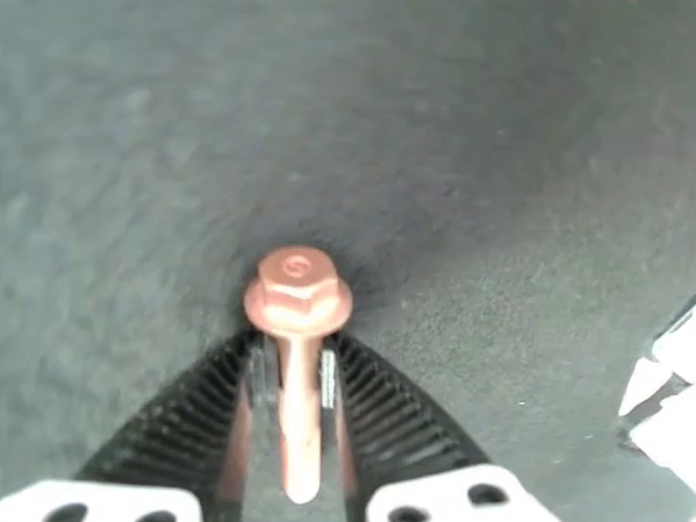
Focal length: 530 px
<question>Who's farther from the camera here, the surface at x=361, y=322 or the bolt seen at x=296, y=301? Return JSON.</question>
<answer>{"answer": "surface at x=361, y=322"}</answer>
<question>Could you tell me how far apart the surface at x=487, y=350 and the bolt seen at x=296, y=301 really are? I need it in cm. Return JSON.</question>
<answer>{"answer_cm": 8.1}</answer>
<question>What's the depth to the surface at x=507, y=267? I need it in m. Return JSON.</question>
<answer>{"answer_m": 0.149}</answer>
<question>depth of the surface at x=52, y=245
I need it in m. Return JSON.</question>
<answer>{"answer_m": 0.104}</answer>
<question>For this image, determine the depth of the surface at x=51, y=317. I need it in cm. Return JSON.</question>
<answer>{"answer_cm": 11.3}</answer>
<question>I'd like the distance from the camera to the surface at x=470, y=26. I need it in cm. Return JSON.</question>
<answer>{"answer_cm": 10.6}</answer>
